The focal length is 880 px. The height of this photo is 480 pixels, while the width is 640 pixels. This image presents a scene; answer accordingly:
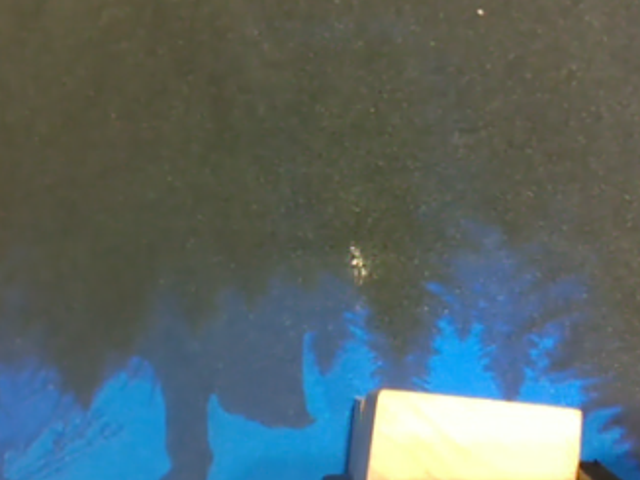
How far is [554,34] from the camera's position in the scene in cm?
31.6

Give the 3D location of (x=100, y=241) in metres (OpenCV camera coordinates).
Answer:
(-0.076, 0.001, 0.306)

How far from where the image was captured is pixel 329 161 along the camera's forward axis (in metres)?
0.31

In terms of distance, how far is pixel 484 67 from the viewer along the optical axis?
1.031ft

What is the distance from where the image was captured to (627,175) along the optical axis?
308mm

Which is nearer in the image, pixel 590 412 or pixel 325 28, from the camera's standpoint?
pixel 590 412

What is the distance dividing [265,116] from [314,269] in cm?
5.7

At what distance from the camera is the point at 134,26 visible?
0.32 metres

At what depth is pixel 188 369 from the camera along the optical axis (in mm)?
299

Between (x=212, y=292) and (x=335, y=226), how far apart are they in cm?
4.8

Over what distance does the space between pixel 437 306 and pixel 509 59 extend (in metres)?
0.09

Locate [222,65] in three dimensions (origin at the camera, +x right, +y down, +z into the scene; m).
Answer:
(-0.035, -0.061, 0.315)

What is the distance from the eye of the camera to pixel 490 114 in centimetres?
31.2

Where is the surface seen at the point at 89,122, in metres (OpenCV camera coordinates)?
(-0.081, -0.041, 0.313)

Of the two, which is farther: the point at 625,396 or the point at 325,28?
the point at 325,28

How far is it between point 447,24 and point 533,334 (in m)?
0.11

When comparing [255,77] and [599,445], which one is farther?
[255,77]

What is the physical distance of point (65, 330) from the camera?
30.1 cm

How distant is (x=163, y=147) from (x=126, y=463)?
0.11m

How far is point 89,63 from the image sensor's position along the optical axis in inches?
12.44

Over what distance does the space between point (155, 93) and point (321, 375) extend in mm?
115
